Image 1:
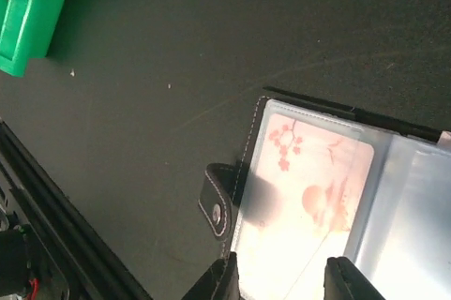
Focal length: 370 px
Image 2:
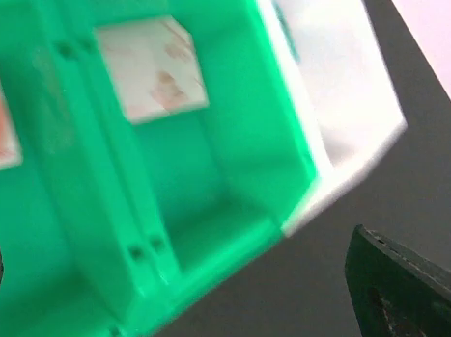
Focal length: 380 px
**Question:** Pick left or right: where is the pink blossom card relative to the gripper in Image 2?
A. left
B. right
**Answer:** A. left

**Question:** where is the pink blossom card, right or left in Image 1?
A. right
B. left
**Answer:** A. right

